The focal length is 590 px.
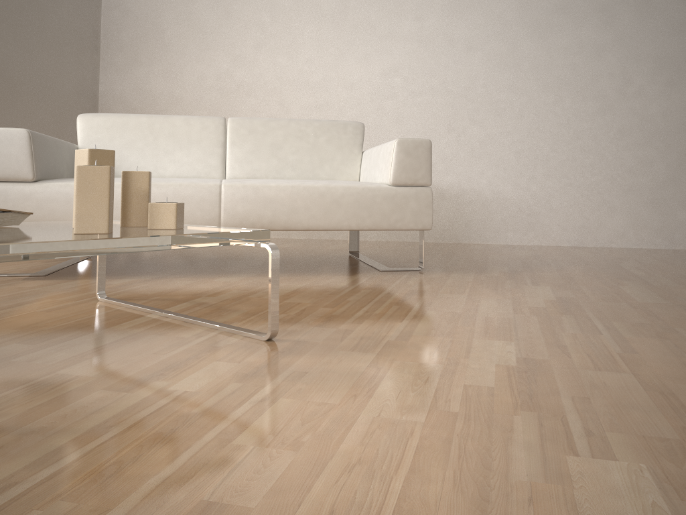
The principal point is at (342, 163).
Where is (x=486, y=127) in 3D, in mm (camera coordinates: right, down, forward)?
(1023, -259, 4178)

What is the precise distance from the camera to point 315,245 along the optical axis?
3.87m

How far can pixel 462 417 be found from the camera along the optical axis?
2.88ft

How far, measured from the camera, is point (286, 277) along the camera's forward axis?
2.35 m

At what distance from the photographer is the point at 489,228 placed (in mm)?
4134

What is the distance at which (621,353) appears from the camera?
4.09ft

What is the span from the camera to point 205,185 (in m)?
2.34

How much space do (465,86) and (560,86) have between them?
65 cm

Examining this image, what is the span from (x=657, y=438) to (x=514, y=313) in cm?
86

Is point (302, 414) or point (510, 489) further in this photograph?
point (302, 414)

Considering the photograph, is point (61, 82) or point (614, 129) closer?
point (614, 129)

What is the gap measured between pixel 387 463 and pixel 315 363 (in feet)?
1.47

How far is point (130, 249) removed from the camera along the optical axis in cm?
110

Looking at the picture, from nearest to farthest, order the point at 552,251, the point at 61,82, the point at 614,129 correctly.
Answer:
the point at 552,251 → the point at 614,129 → the point at 61,82

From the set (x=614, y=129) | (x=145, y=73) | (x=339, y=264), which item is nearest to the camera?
(x=339, y=264)

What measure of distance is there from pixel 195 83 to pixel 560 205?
2962 millimetres

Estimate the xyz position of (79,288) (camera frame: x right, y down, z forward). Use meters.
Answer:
(-0.92, 0.44, 2.05)

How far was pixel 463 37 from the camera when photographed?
4254mm

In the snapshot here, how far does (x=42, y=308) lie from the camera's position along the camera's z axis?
1.68 m

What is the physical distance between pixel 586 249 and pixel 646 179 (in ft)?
2.10

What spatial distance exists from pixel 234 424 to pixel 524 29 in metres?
3.83

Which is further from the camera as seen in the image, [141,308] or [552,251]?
[552,251]

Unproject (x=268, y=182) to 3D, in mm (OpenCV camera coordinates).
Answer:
(-304, 79, 2406)
